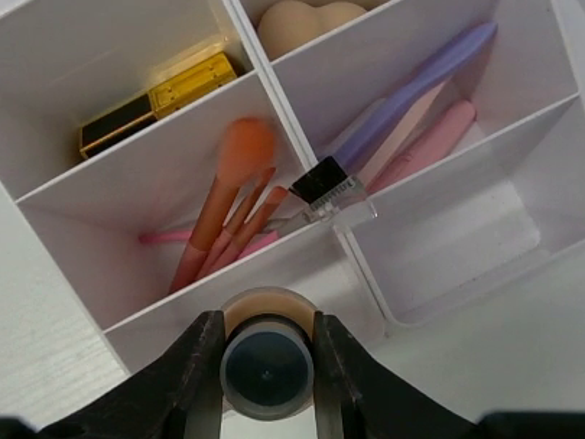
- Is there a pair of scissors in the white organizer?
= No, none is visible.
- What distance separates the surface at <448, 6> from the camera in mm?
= 206
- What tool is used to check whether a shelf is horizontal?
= A spirit level.
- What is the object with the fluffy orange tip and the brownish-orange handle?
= A makeup brush.
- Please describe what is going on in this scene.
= A dark gripper is holding a round, dark-topped item over a white organizer divided into compartments. The compartments hold makeup brushes, a gold and black item, a peach-colored rounded item and some purple and pink tools. The organizer sits on a pale surface.
